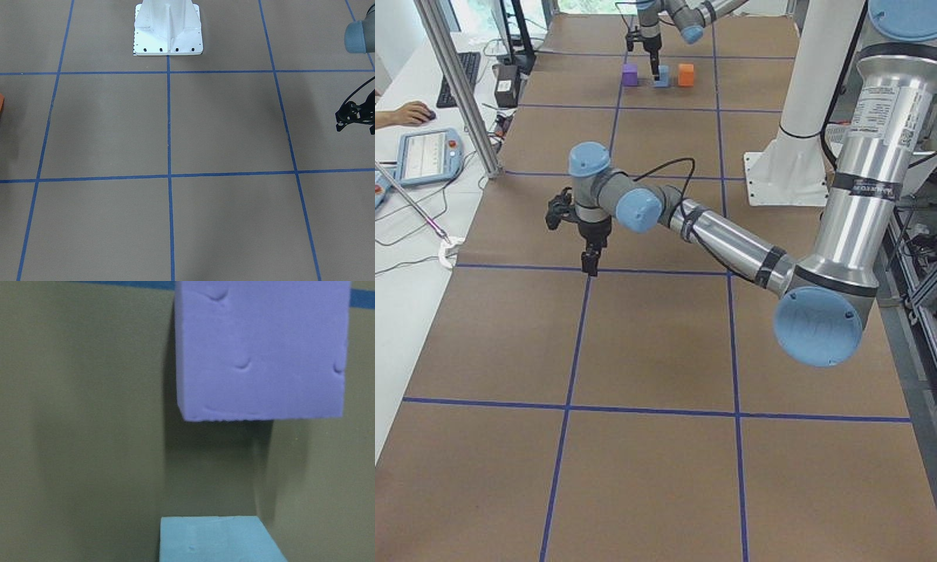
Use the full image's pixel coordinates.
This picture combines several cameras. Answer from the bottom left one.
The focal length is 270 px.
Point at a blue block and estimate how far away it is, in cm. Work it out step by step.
Position in the image: (217, 538)
Opposite edges: (160, 538), (272, 538)
Apparent size = 272 - 160 = 112 px
Real size ~ 6.0 cm
Depth = focal length * real size / apparent size = 270 * 6.0 / 112 = 14.5 cm
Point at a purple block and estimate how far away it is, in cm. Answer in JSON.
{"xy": [261, 348], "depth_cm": 9.7}
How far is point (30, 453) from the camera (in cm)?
15.4
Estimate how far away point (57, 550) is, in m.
0.165
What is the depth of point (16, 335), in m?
0.143
